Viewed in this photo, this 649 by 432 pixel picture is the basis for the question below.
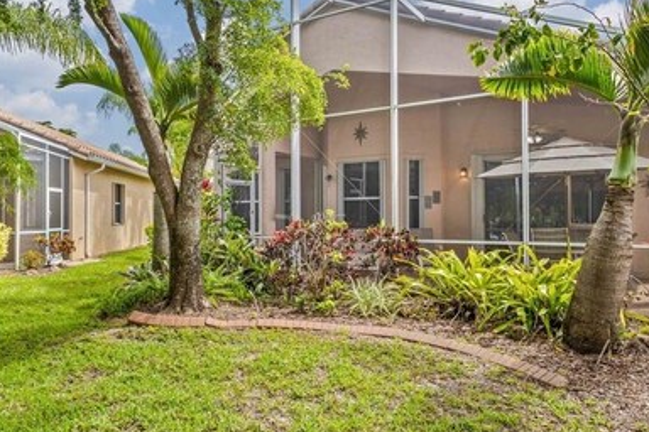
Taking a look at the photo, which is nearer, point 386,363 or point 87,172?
point 386,363

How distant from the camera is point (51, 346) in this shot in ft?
17.6

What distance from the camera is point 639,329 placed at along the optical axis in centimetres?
555

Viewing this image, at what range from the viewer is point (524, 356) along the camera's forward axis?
195 inches

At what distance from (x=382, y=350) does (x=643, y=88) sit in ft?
12.1

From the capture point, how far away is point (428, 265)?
8852 millimetres

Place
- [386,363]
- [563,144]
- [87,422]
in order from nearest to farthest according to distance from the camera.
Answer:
[87,422], [386,363], [563,144]

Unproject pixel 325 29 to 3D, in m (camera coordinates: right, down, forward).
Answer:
(0.00, -3.72, 9.61)

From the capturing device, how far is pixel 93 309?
7.22m

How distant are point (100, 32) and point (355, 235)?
4.69 m

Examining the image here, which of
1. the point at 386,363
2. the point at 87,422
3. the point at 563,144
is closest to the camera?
the point at 87,422

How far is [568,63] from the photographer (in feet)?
14.1

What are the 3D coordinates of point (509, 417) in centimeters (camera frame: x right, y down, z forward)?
(138, 151, 368)

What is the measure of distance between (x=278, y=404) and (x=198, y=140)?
384cm

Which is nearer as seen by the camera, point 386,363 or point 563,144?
point 386,363

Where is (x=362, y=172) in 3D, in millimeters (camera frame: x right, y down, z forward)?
(809, -939, 10525)

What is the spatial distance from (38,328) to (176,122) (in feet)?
15.7

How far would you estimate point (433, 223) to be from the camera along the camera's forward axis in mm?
10009

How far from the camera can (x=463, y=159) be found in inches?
380

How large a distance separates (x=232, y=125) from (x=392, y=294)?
3297 millimetres

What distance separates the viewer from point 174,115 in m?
9.05

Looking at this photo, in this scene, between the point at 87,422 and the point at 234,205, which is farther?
the point at 234,205

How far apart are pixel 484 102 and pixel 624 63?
4204 millimetres
